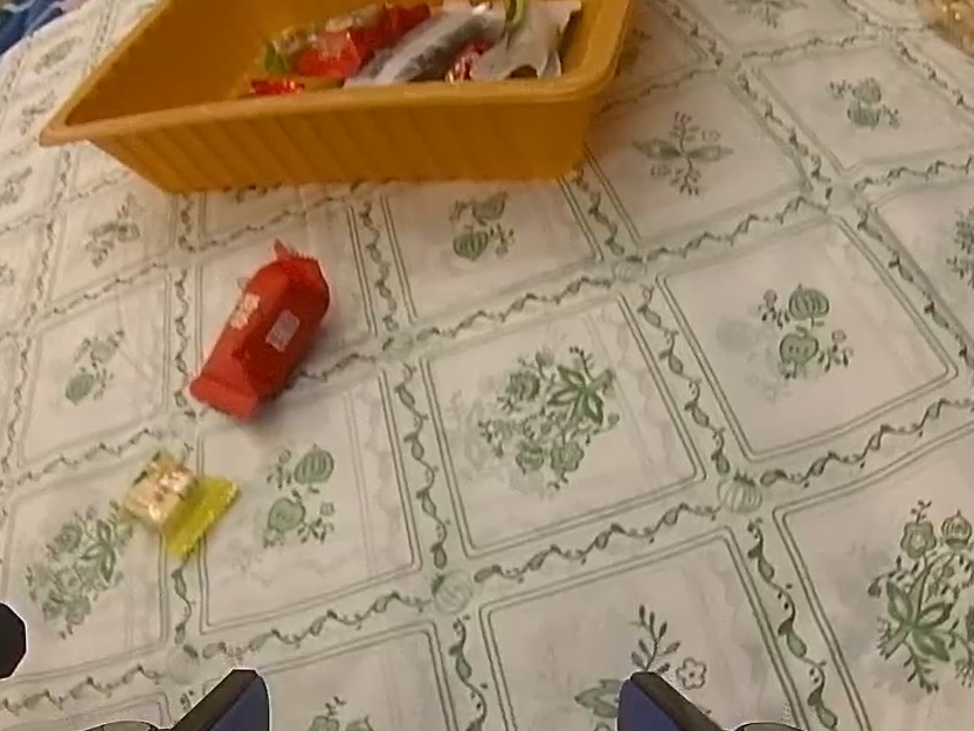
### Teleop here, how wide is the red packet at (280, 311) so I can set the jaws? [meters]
Something like 0.030 meters.

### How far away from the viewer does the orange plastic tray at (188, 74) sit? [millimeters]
431 millimeters, roughly.

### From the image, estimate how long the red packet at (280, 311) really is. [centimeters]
It's 6.4 centimeters long.

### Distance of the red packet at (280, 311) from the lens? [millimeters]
302 millimeters, roughly.

